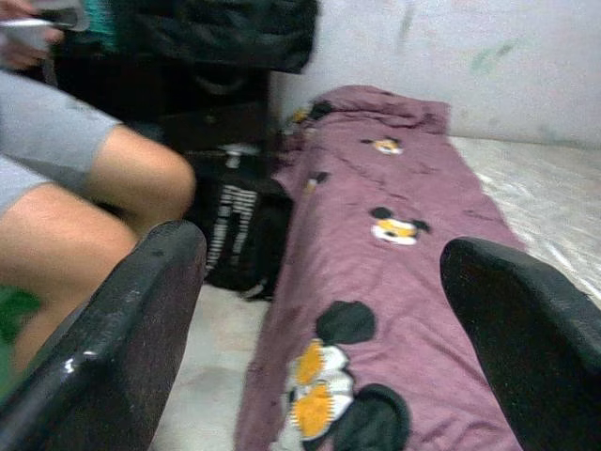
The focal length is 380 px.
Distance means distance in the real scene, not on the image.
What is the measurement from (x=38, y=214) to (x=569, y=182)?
129.4cm

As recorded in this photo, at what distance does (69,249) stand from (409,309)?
46.5 cm

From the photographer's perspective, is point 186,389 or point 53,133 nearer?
point 53,133

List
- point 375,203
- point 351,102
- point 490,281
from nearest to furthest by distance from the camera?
point 490,281
point 375,203
point 351,102

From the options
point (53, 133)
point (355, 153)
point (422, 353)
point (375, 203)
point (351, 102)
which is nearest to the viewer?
point (422, 353)

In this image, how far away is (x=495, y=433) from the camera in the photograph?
395mm

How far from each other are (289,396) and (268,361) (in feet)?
0.830

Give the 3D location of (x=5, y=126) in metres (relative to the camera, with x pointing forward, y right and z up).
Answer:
(0.578, -0.456, 0.153)

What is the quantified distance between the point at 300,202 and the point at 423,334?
52.0cm

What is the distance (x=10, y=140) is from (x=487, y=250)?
2.335ft

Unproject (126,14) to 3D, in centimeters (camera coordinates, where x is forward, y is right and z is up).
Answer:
(88.8, -41.7, 49.7)

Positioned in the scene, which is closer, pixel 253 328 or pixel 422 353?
pixel 422 353

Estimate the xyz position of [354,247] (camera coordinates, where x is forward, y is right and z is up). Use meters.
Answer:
(0.699, 0.092, -0.039)

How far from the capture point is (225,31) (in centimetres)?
87.4

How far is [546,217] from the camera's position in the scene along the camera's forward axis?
3.021 ft

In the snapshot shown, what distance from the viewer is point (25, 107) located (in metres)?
0.593

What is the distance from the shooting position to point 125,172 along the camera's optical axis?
0.621 m

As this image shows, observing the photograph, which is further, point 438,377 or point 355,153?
point 355,153

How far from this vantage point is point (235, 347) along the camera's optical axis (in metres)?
1.040

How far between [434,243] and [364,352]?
1.060 feet

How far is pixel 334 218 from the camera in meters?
0.790

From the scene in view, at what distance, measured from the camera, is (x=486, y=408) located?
44.0 centimetres

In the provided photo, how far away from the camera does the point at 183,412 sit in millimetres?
884
